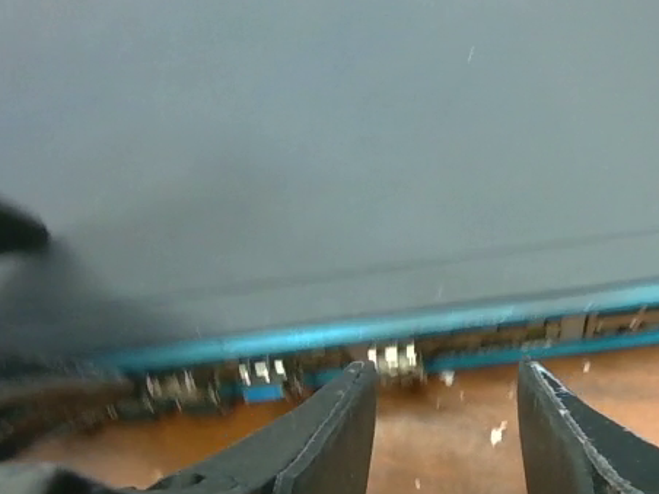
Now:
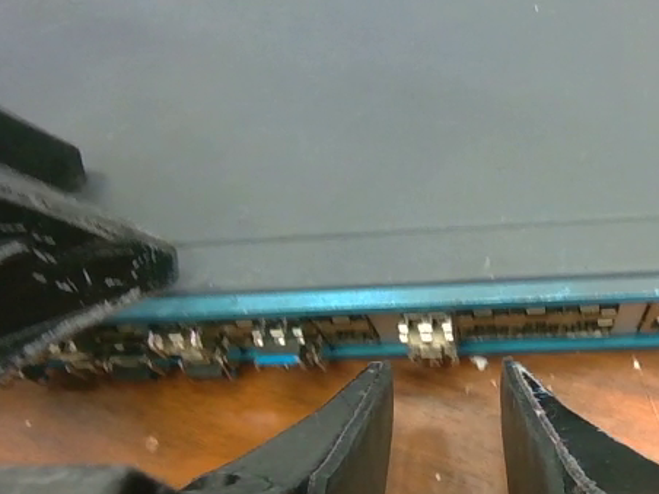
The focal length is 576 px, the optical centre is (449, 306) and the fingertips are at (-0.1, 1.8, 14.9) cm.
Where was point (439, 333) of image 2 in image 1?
[404, 357]
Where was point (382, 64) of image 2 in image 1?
[335, 119]
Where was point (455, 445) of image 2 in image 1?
[431, 454]
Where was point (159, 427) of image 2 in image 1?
[163, 462]
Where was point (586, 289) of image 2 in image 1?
[530, 306]
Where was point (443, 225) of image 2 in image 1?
[400, 259]
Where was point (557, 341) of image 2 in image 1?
[514, 353]
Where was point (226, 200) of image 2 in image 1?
[204, 253]
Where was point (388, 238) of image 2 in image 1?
[352, 275]
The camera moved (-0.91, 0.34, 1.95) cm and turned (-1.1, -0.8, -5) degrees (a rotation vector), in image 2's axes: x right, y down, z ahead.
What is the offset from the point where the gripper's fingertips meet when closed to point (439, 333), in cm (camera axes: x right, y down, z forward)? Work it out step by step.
In image 1: (404, 357)
Lens distortion: small
Corrected for the turn = (404, 357) rotated by (1.1, 0.8, 5) degrees = (408, 342)
Disparity in x = 408 − 439 = -31 px
Pixels from centre = 408 − 449 = -41 px
Depth = (focal length × move right − pixels from centre × move ahead) ÷ disparity = (576 × (-0.91) − (-41) × 1.95) ÷ (-31) = (-524.16 − (-79.95)) ÷ (-31) = -444.21 ÷ (-31) = 14.3 cm
Right of the camera = (x − centre x) × depth ÷ focal length = (439 − 449) × 14.3 ÷ 576 = -0.2 cm
Down from the camera = (y − centre y) × depth ÷ focal length = (333 − 306) × 14.3 ÷ 576 = 0.7 cm
From the fingertips = (right, down, depth) − fingertips = (-0.2, 0.7, 14.3) − (-0.1, 1.8, 14.9) = (-0.1, -1.1, -0.6) cm
Between the fingers? maybe
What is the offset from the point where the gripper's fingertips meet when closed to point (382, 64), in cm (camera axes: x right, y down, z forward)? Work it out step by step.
In image 1: (335, 119)
Lens distortion: small
Corrected for the turn = (335, 119) rotated by (1.1, 0.8, 5) degrees = (360, 98)
Disparity in y = 98 − 64 = 34 px
Pixels from centre = 98 − 306 = -208 px
Depth = (focal length × move down − pixels from centre × move ahead) ÷ disparity = (576 × 0.34 − (-208) × 1.95) ÷ 34 = (195.84 − (-405.6)) ÷ 34 = 601.44 ÷ 34 = 17.7 cm
Right of the camera = (x − centre x) × depth ÷ focal length = (382 − 449) × 17.7 ÷ 576 = -2.1 cm
Down from the camera = (y − centre y) × depth ÷ focal length = (64 − 306) × 17.7 ÷ 576 = -7.4 cm
From the fingertips = (right, down, depth) − fingertips = (-2.1, -7.4, 17.7) − (-0.1, 1.8, 14.9) = (-2.0, -9.2, 2.8) cm
Between the fingers? no
